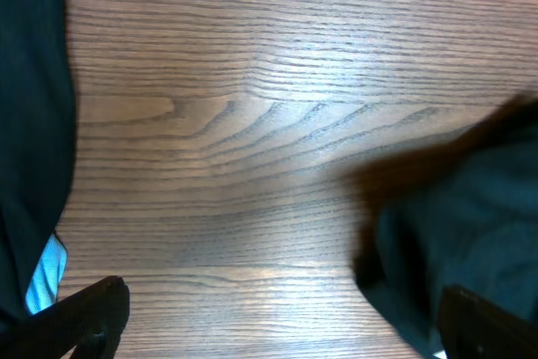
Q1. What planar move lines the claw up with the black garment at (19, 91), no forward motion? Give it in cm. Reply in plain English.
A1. You'd go 15.5 cm to the left and 3.7 cm up.

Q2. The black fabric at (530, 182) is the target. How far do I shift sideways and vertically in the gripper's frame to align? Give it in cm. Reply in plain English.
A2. To line the gripper up with the black fabric at (530, 182) in its own frame, it should move 18.0 cm to the right and 3.2 cm down.

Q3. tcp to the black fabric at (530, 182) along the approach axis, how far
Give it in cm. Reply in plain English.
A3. 13.9 cm from the fingertips.

